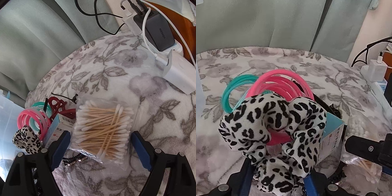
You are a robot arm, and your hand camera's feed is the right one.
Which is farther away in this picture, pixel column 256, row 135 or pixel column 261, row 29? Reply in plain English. I think pixel column 261, row 29.
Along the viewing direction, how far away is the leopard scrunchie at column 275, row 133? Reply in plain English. Roughly 9.5 centimetres from the viewpoint.
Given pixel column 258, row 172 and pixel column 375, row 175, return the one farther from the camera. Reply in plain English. Pixel column 375, row 175.
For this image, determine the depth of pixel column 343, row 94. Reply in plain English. Maybe 27.4 centimetres.
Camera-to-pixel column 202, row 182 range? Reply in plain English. The camera is 10.6 centimetres from pixel column 202, row 182.
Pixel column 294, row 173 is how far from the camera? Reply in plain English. 8.8 centimetres or so.
